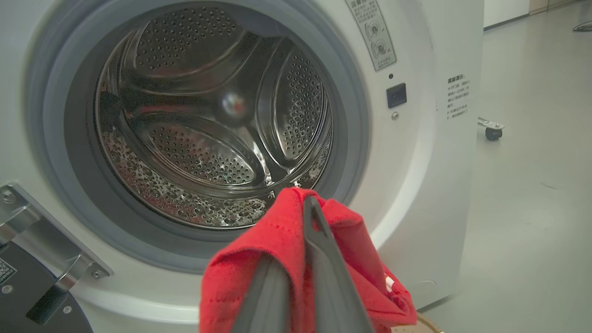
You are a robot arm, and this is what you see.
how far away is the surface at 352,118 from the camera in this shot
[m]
It's roughly 0.250 metres from the lens.
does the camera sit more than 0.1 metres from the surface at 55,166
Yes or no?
Yes
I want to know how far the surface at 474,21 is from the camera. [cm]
Looks like 20.9 centimetres.
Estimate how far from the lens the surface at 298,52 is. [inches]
Around 9.2 inches.
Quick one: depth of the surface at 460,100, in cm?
24.7 centimetres from the camera.
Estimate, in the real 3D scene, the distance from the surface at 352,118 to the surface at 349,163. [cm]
That's roughly 5.5 centimetres.
